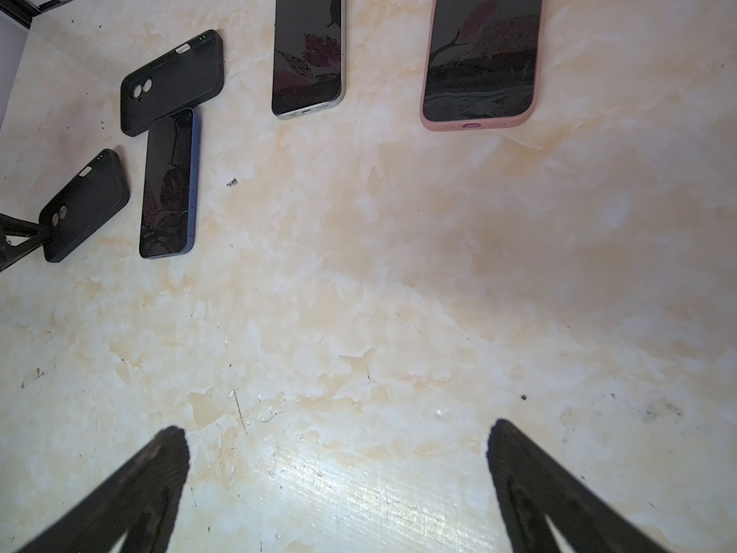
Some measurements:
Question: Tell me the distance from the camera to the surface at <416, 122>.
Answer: 23.7 cm

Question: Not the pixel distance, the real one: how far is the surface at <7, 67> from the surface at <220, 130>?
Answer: 58.5 cm

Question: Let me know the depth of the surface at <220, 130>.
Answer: 29.6 cm

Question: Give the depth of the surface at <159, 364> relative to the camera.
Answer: 28.0 cm

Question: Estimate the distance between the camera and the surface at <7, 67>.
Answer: 48.1 cm

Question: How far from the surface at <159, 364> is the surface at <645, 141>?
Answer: 39.9 cm

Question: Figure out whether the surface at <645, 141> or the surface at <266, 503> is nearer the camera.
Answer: The surface at <645, 141>

